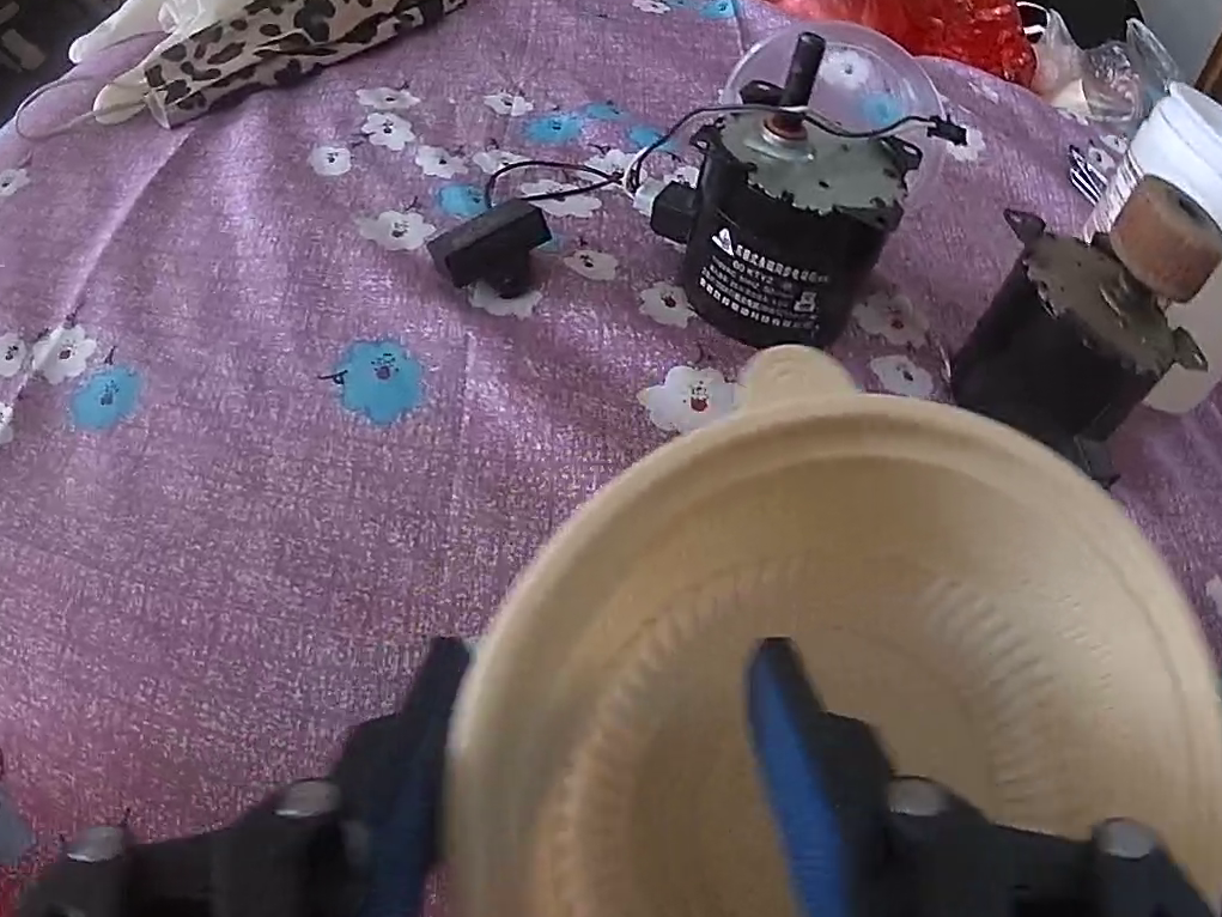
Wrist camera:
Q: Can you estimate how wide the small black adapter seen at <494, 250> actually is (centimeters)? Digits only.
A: 3.3
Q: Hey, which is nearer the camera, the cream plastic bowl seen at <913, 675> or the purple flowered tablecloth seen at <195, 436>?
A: cream plastic bowl
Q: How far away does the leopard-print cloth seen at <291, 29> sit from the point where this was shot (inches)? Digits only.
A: 10.9
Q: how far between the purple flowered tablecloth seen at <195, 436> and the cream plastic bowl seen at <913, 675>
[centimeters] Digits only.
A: 18.2
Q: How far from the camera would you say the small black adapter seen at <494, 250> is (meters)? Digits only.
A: 0.208
